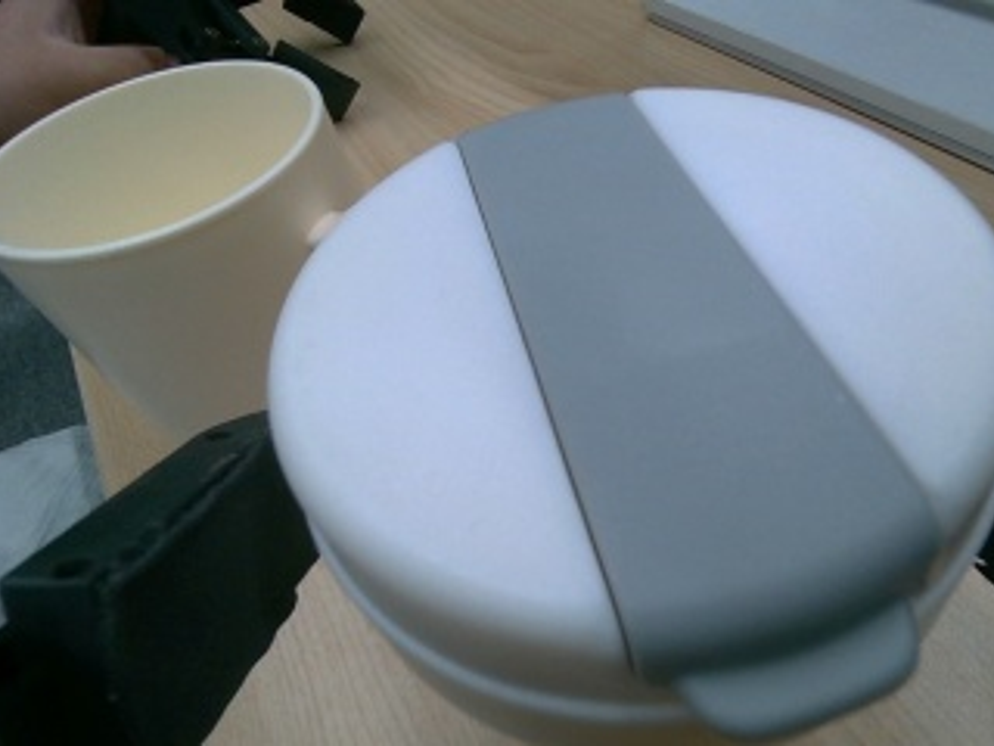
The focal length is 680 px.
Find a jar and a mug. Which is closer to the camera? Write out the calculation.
Jar: at (656, 359), depth ≈ 6.1 cm
Mug: at (159, 200), depth ≈ 18.6 cm
Depths: 6.1 < 18.6
Answer: jar
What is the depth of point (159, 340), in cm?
14.1
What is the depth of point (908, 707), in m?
0.15
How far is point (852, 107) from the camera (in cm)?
29.2
